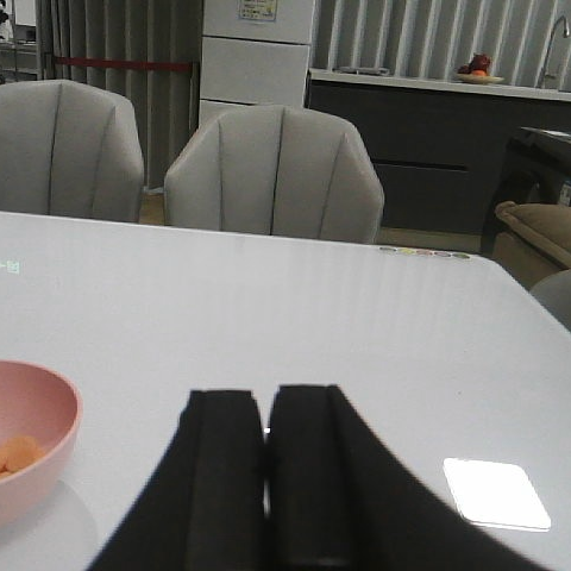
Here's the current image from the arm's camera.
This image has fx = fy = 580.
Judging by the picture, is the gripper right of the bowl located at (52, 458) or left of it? right
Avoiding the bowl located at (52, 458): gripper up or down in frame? up
